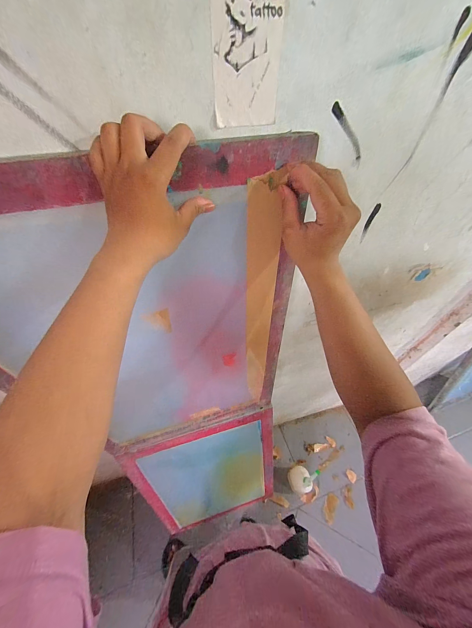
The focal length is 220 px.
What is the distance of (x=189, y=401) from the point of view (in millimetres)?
540

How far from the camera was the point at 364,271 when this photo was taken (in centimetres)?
45.0

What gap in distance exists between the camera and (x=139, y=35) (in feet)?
0.541

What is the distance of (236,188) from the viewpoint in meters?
0.237

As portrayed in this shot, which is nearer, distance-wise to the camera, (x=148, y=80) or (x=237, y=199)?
(x=148, y=80)

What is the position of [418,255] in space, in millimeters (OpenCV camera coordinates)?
(380, -122, 463)

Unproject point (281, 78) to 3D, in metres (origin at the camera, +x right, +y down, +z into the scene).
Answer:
(0.042, -0.217, 0.204)

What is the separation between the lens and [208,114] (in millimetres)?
207

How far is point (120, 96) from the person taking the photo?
18.3 centimetres

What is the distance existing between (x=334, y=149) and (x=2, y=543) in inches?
16.82

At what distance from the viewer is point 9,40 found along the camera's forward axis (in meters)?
0.151

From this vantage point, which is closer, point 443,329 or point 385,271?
point 385,271

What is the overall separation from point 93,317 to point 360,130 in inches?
13.53

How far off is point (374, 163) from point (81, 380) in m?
0.402

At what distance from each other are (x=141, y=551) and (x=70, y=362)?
4.157 ft

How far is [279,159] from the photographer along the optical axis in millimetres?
229

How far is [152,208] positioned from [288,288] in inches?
9.57

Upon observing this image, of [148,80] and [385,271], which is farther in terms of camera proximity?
[385,271]

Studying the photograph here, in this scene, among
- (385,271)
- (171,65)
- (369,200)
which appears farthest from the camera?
(385,271)

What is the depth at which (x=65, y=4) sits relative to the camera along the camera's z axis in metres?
0.149

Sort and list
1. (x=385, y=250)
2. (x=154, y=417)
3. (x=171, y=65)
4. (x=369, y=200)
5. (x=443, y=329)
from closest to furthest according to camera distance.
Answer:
(x=171, y=65)
(x=369, y=200)
(x=385, y=250)
(x=154, y=417)
(x=443, y=329)

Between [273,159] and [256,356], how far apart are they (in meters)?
0.355

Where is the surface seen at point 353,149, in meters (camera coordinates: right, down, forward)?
(0.142, -0.200, 0.269)
